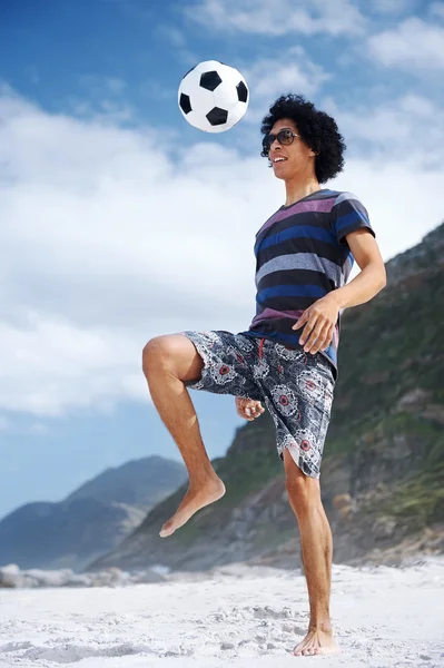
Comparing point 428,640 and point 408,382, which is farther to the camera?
point 408,382

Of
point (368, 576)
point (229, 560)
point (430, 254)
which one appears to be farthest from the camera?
point (430, 254)

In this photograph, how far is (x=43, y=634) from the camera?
534 centimetres

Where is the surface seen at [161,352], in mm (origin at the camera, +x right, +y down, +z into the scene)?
(-281, 86, 4148)

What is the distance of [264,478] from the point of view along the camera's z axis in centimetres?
2684

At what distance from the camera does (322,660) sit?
3.76 metres

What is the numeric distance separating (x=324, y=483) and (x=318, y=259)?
19.7m

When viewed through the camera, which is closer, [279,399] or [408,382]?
[279,399]

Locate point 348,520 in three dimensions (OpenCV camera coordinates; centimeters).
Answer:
(272, 400, 1908)

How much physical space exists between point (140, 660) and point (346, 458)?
20.2 metres

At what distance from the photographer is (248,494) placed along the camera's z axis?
26.2 metres

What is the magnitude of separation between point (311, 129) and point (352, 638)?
2.66m

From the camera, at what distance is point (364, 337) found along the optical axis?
29875 millimetres

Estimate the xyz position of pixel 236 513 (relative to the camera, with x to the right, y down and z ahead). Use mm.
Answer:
(414, 5141, 25422)

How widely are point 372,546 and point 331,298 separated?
13.9 m

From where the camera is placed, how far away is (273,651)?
163 inches

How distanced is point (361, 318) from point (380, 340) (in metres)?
1.79

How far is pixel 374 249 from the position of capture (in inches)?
168

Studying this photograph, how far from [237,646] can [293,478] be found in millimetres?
892

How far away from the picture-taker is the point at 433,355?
25.2m

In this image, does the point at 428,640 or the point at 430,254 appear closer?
the point at 428,640

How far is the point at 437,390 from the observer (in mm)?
23359

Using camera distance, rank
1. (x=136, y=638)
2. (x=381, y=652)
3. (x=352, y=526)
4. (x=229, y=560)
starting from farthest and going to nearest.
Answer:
(x=229, y=560) → (x=352, y=526) → (x=136, y=638) → (x=381, y=652)
